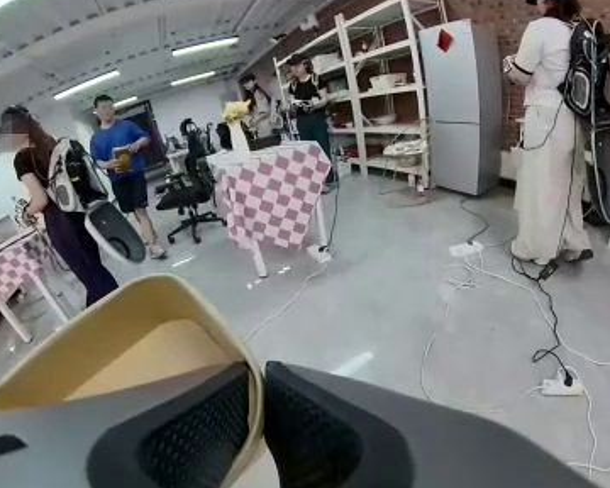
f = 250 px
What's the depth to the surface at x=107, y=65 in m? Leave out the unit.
3.27
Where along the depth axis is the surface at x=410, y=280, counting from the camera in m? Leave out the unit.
1.45
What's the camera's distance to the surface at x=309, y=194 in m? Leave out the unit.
1.59
